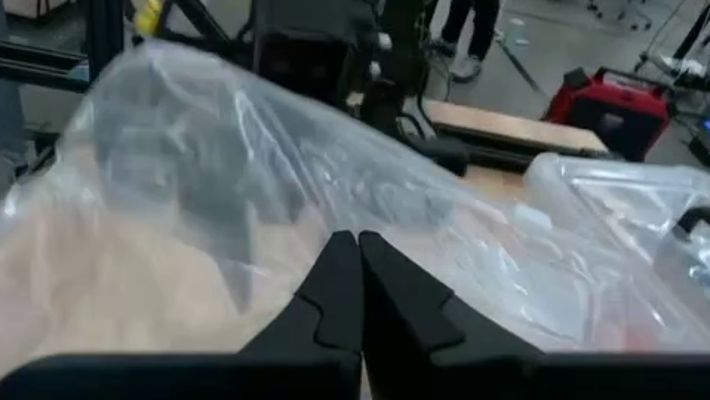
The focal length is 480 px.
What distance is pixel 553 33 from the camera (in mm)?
3977

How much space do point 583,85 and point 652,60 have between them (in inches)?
72.02

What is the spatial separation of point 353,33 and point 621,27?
16.571ft

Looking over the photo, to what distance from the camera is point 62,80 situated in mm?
580

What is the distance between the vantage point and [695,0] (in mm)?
4171

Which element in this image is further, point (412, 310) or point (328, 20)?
point (328, 20)

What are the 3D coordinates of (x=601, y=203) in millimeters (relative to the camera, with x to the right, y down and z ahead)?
(180, 2, 369)

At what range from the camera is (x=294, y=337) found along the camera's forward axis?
0.06 m

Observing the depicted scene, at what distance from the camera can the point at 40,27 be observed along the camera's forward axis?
151.2cm

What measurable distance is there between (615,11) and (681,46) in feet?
3.62

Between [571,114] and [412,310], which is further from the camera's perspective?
[571,114]

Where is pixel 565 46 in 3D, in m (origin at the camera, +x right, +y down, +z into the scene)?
(1.616, -1.189, 3.798)

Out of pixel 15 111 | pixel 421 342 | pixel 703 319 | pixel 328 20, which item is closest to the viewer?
pixel 421 342

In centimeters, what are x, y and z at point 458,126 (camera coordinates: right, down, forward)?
(15.1, -10.9, 72.2)

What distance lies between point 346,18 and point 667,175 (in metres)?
0.32

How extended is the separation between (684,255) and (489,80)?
2852mm

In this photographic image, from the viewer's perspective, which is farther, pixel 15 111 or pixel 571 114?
pixel 571 114

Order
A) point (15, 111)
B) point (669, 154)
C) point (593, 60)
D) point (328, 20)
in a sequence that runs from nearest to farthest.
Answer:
1. point (328, 20)
2. point (15, 111)
3. point (669, 154)
4. point (593, 60)

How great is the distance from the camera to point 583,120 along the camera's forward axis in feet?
7.98

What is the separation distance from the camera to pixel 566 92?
242.2 cm

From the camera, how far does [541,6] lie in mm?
4525

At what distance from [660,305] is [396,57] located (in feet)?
1.22

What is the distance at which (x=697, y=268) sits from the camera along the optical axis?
1.114 ft
